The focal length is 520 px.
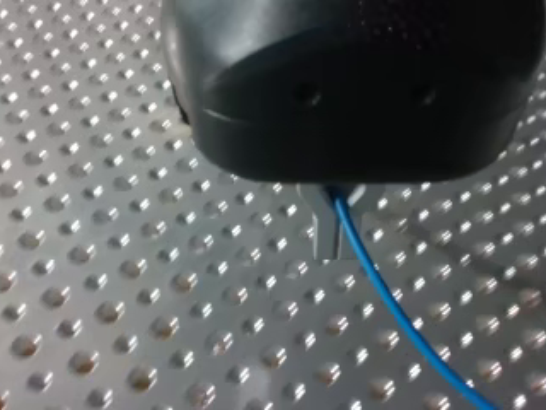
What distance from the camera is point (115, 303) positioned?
0.628 feet

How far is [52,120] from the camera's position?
247 mm

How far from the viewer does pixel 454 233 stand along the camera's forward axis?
0.235 m

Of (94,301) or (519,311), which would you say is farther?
(519,311)

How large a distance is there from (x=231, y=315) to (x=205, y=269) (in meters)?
0.023

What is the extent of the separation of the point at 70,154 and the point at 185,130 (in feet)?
0.172

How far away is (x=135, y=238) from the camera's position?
211 millimetres

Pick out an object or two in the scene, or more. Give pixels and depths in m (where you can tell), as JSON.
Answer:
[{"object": "perforated tabletop", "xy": [57, 257], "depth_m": 0.201}, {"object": "blue cable", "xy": [383, 294]}]

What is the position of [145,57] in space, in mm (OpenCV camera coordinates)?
(-68, -79, 287)

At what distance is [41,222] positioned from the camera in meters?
0.210

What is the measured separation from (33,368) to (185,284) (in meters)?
0.057

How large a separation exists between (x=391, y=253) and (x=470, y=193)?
2.41 inches

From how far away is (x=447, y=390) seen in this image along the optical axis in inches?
7.31

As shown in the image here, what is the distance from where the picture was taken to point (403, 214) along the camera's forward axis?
23.9cm

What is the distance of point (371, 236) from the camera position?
228 millimetres

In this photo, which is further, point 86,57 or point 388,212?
point 86,57

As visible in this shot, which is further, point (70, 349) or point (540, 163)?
point (540, 163)

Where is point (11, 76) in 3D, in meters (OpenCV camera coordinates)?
(-0.127, -0.063, 0.262)
